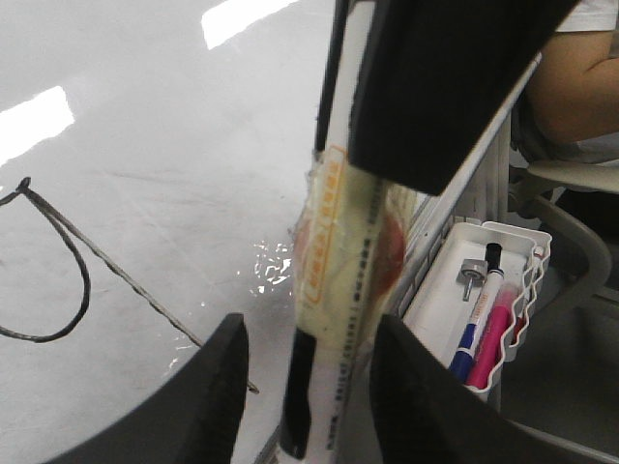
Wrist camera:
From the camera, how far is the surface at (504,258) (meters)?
~0.501 meters
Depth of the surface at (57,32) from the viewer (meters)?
~0.230 meters
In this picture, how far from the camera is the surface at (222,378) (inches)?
~3.5 inches
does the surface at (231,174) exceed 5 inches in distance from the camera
yep
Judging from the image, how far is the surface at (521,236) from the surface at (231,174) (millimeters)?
~369 millimeters
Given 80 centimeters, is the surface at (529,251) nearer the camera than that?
yep
